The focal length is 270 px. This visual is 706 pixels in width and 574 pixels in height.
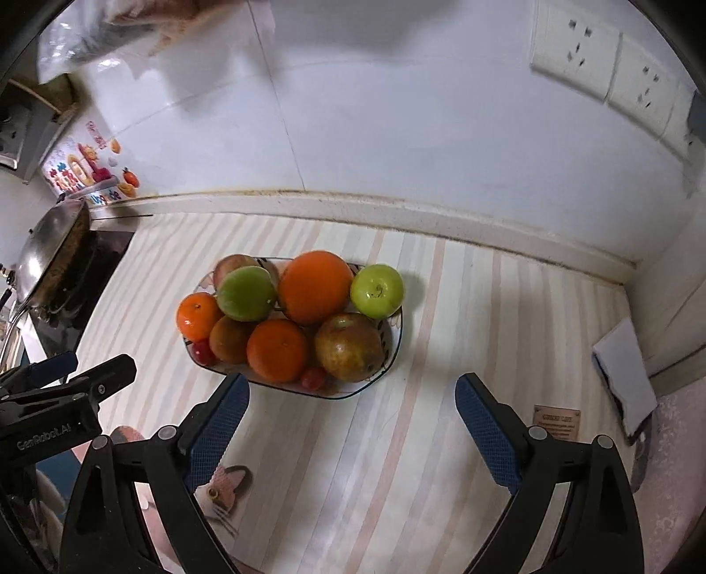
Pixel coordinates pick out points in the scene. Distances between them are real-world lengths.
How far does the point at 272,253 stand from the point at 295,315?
0.529 feet

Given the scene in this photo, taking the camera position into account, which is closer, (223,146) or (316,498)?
(316,498)

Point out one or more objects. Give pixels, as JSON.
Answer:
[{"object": "white notepad", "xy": [626, 371]}]

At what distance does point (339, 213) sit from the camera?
1.245 ft

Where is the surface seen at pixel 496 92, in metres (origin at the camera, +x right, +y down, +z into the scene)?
(0.135, -0.195, 0.172)

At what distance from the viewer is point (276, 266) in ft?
1.11

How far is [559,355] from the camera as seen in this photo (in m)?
0.26

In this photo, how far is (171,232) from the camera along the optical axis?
44.9 cm

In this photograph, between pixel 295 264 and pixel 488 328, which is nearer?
pixel 295 264

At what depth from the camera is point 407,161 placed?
0.28 m

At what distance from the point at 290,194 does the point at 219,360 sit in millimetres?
252

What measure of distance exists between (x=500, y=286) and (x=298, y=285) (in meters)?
0.24

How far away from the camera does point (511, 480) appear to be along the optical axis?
6.0cm

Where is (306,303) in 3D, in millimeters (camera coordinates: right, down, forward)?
(-42, 3, 252)

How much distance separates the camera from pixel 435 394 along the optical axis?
0.26m

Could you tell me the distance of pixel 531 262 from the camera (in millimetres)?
322

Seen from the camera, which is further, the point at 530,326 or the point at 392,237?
the point at 392,237

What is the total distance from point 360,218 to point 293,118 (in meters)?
0.17
